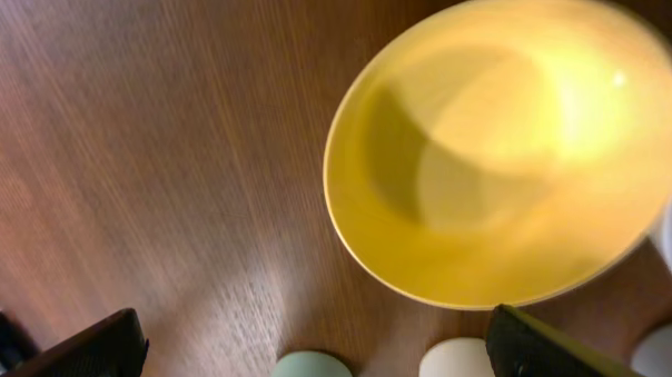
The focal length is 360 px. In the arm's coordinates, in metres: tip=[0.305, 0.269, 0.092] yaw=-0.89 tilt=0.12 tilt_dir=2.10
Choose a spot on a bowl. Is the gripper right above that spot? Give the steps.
Bowl: pixel (500, 159)
Where the gripper would land: (337, 206)
Offset right in the image ≈ 0.074 m
Offset up in the image ≈ 0.017 m
Image right, in the arm's axes = (cos(yaw), sin(yaw)) = (cos(-0.89), sin(-0.89)) = (0.629, -0.777)
Image up, in the arm's axes = (-sin(yaw), cos(yaw)) = (0.777, 0.629)
Move = offset right × image right + offset up × image up = 0.074 × (0.629, -0.777) + 0.017 × (0.777, 0.629) = (0.060, -0.047) m
Goal = tip + move = (0.305, 0.269) + (0.060, -0.047) = (0.365, 0.222) m
Distance to move = √(0.060² + (-0.047)²) = 0.076 m
Lined up (within 0.02 m)? 0.076 ≥ 0.02, so no
